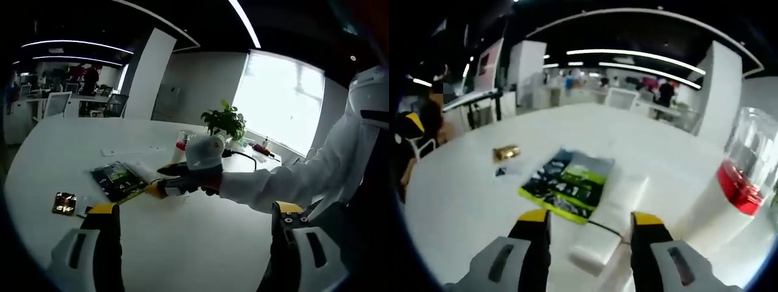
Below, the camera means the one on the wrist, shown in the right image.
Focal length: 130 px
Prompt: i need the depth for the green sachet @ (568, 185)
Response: Roughly 0.193 metres.

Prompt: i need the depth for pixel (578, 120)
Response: Roughly 0.504 metres.

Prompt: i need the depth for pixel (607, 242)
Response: Roughly 0.098 metres.

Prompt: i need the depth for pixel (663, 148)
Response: Roughly 0.377 metres.

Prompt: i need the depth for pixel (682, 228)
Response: Roughly 0.131 metres.

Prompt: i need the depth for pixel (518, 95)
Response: Roughly 3.367 metres.

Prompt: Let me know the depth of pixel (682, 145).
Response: Roughly 0.439 metres.

